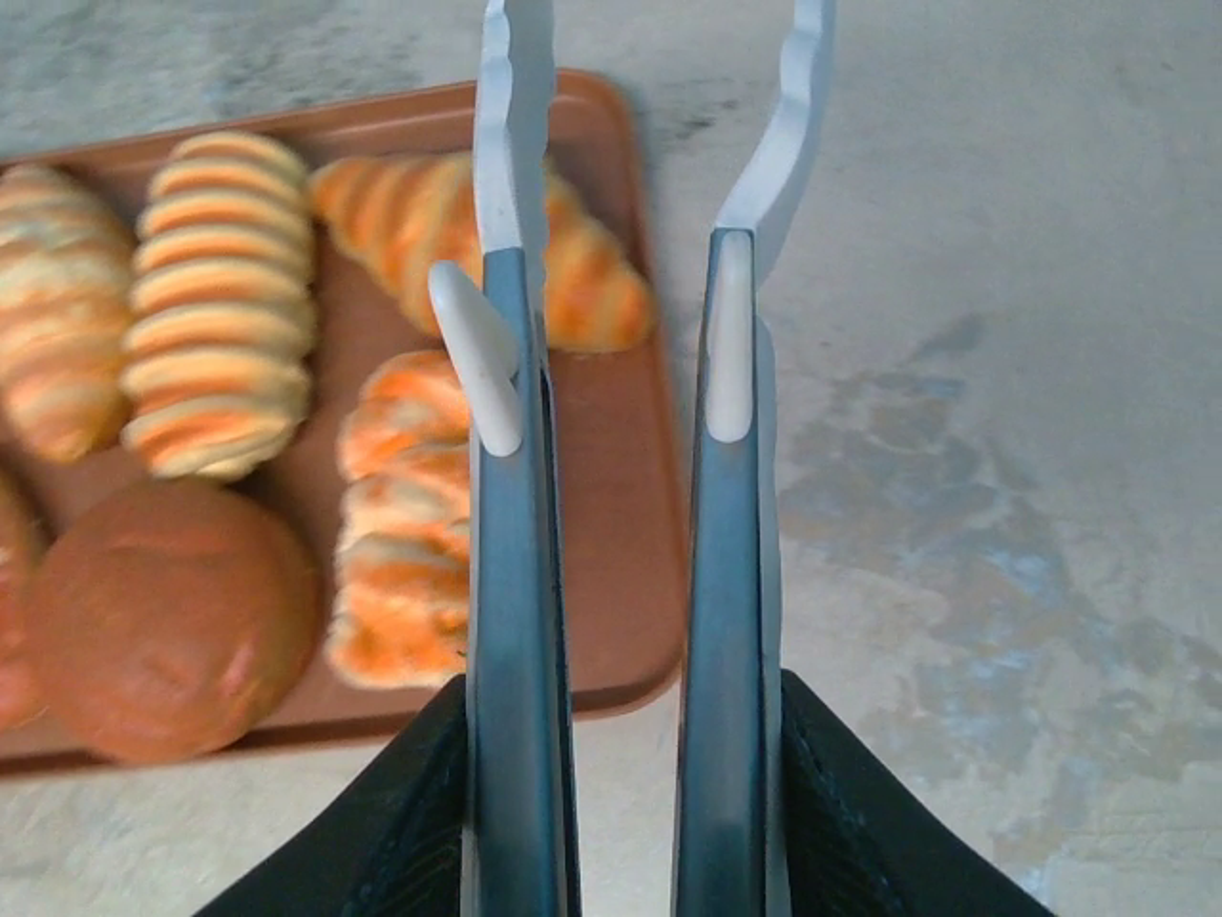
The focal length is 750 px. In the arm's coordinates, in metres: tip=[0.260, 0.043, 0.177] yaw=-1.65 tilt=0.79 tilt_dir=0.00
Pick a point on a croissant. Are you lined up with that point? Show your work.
Croissant: pixel (65, 249)
Going straight down, the gripper lands at: (663, 699)
Error right in the image ≈ -0.225 m
Error up in the image ≈ 0.162 m
Image right, in the arm's axes = (cos(yaw), sin(yaw)) = (cos(-1.65), sin(-1.65)) = (-0.079, -0.997)
Image up, in the arm's axes = (-sin(yaw), cos(yaw)) = (0.997, -0.079)
Move = error right * image right + error up * image up = -0.225 * (-0.079, -0.997) + 0.162 * (0.997, -0.079) = (0.179, 0.212) m
Target = tip + move = (0.260, 0.043) + (0.179, 0.212) = (0.439, 0.255) m
Distance to move = sqrt(0.179^2 + 0.212^2) = 0.277 m
Lined up (within 0.02 m)? 0.277 >= 0.02, so no
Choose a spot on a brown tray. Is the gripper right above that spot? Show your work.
Brown tray: pixel (621, 486)
Going straight down, the gripper lands at: (663, 699)
Error right in the image ≈ -0.015 m
Error up in the image ≈ 0.075 m
Image right, in the arm's axes = (cos(yaw), sin(yaw)) = (cos(-1.65), sin(-1.65)) = (-0.079, -0.997)
Image up, in the arm's axes = (-sin(yaw), cos(yaw)) = (0.997, -0.079)
Move = error right * image right + error up * image up = -0.015 * (-0.079, -0.997) + 0.075 * (0.997, -0.079) = (0.076, 0.009) m
Target = tip + move = (0.260, 0.043) + (0.076, 0.009) = (0.336, 0.052) m
Distance to move = sqrt(0.076^2 + 0.009^2) = 0.077 m
Lined up (within 0.02 m)? 0.077 >= 0.02, so no
